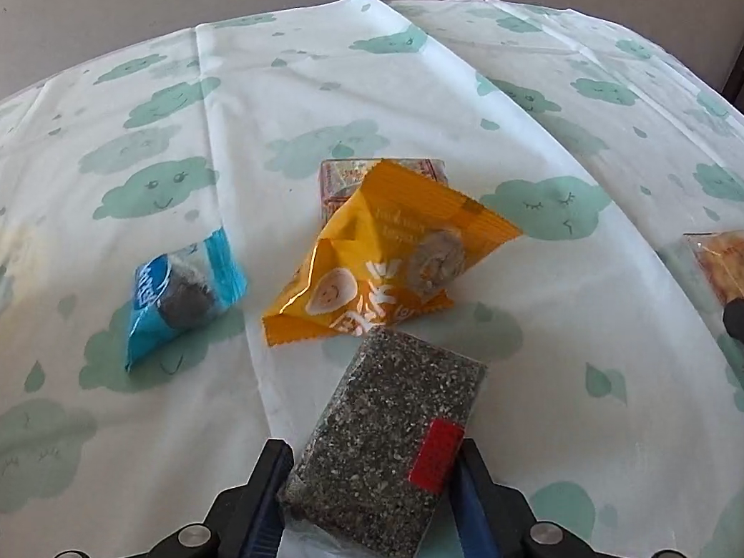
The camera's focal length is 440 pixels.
**The orange packet at x=385, y=275 is the destination. Which way should the blue packet at x=185, y=297 be pushed: left or right?**
Right

**Imagine sliding the grey speckled bar at x=385, y=443 to where the blue packet at x=185, y=297 is: how far left/right, up/down and forward/back does it go, by the camera's axes?**
Left by 6.5 centimetres, then up by 3.9 centimetres, then forward by 3.2 centimetres

**Relative to the photo, should the orange packet at x=385, y=275 be pushed down or up so it arrives at the grey speckled bar at x=385, y=443?**
Down

**Is the grey speckled bar at x=385, y=443 narrow enough to fit between fingers with a 2 centimetres opening? True or false?**
False

